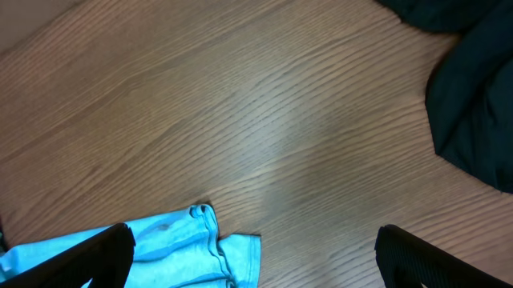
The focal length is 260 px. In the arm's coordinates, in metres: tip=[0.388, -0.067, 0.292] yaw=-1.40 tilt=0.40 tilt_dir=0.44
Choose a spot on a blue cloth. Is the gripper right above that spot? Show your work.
Blue cloth: at (182, 259)
Going straight down, the gripper lands at: (277, 156)
Offset right in the picture: about -0.148 m
Offset up in the picture: about -0.164 m
Picture right, in the arm's axes = (cos(yaw), sin(yaw)) = (cos(-1.40), sin(-1.40)) = (0.170, -0.985)
Picture up, in the arm's axes = (-sin(yaw), cos(yaw)) = (0.985, 0.170)
Move = offset right * picture right + offset up * picture up = -0.148 * (0.170, -0.985) + (-0.164) * (0.985, 0.170) = (-0.187, 0.118) m
Target = tip + move = (0.388, -0.067) + (-0.187, 0.118) = (0.201, 0.051) m
Distance to move = sqrt((-0.187)^2 + 0.118^2) = 0.221 m
Lined up (within 0.02 m)? 0.221 >= 0.02, so no
